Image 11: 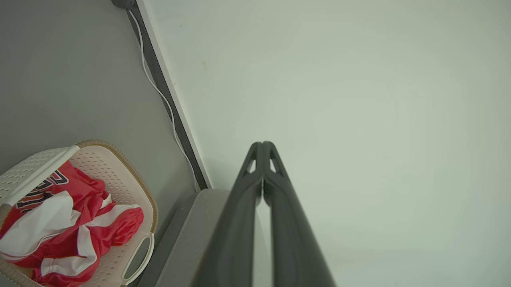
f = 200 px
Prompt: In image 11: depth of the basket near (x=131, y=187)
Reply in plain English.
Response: The basket near (x=131, y=187) sits about 420 millimetres away.

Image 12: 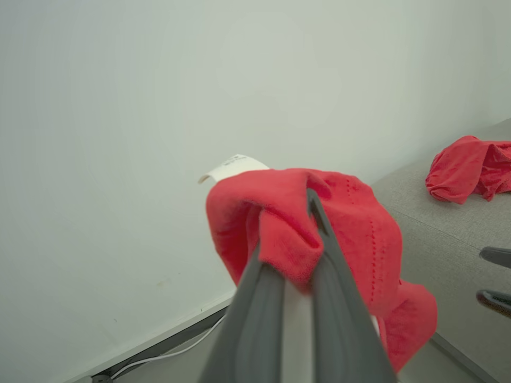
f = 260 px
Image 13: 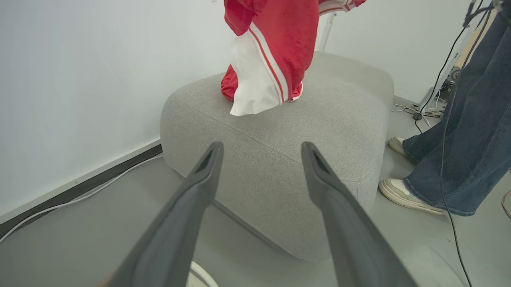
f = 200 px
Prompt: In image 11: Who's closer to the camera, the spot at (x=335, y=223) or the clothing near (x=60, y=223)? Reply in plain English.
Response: The clothing near (x=60, y=223) is nearer.

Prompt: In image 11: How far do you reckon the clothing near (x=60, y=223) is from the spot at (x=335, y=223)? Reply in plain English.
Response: It comes to 1009 millimetres.

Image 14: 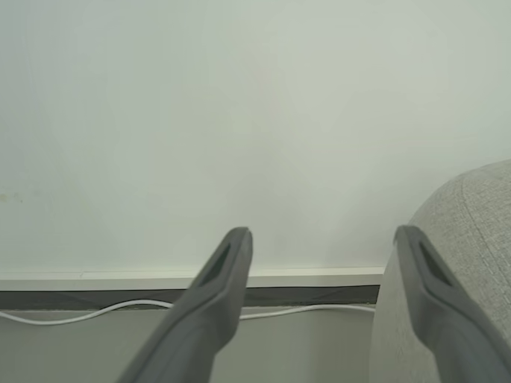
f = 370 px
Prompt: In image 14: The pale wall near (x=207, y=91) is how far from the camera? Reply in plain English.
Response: I'd say 381 millimetres.

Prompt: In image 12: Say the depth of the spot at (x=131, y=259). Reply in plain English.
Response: The spot at (x=131, y=259) sits about 562 millimetres away.

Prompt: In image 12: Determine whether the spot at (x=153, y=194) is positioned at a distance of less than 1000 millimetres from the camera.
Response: yes

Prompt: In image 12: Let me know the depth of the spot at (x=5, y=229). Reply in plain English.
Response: I'd say 450 millimetres.

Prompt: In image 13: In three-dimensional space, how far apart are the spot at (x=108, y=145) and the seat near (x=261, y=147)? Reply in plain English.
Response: 480 millimetres

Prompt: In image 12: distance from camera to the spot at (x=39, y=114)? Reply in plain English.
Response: The depth is 417 millimetres.

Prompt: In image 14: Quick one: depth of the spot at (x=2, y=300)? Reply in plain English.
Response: I'd estimate 571 millimetres.

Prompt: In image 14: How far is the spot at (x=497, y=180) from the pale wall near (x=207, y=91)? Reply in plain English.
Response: Roughly 277 millimetres in a straight line.

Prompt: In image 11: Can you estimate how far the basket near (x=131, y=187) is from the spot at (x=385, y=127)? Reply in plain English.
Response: I get 735 millimetres.

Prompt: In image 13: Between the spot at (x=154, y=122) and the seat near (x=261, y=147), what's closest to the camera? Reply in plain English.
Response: The seat near (x=261, y=147), it seems.

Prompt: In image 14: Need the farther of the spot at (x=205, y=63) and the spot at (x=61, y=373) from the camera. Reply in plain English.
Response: The more distant is the spot at (x=61, y=373).

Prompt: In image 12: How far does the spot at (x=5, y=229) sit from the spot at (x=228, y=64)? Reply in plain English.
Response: 472 millimetres or so.

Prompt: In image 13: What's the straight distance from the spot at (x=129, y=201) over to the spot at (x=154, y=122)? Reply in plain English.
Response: About 261 millimetres, straight-line.

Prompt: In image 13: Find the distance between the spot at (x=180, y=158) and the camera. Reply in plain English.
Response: 502 millimetres.

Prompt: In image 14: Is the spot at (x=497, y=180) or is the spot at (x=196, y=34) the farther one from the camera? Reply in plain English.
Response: The spot at (x=196, y=34) is further away.

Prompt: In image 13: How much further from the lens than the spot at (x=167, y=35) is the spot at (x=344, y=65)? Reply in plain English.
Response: Roughly 226 millimetres.

